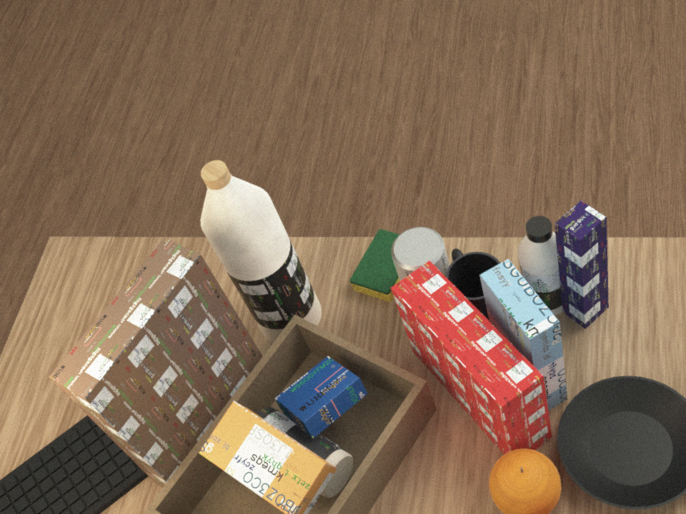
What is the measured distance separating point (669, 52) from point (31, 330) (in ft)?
5.896

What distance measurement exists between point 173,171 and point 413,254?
62.68 inches

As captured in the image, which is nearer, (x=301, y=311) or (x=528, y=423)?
(x=528, y=423)

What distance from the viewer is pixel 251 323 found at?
131.7 centimetres

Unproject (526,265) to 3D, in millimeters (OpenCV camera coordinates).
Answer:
(218, 10, 1139)

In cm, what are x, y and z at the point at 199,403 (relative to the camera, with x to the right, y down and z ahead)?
(-16.8, 17.2, 112.5)

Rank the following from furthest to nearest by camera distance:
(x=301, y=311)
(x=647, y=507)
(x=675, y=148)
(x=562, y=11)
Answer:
(x=562, y=11) → (x=675, y=148) → (x=301, y=311) → (x=647, y=507)

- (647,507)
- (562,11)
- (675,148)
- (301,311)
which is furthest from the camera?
(562,11)

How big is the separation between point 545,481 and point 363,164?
61.19 inches

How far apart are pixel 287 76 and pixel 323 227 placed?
581 mm

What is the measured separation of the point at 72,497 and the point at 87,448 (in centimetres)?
6.8

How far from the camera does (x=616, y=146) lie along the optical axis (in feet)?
7.665

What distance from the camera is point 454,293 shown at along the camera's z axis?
1.085 m

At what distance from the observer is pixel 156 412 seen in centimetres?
106.1

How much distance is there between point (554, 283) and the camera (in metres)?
1.158

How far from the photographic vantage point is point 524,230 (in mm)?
2258

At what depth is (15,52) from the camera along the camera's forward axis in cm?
313.2

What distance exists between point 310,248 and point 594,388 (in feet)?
1.486

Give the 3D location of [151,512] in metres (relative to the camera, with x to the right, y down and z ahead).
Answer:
(-0.220, 0.294, 1.103)

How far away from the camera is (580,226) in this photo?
105.4cm

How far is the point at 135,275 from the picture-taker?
1.032m

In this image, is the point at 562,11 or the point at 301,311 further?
the point at 562,11

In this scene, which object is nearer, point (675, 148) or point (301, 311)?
point (301, 311)
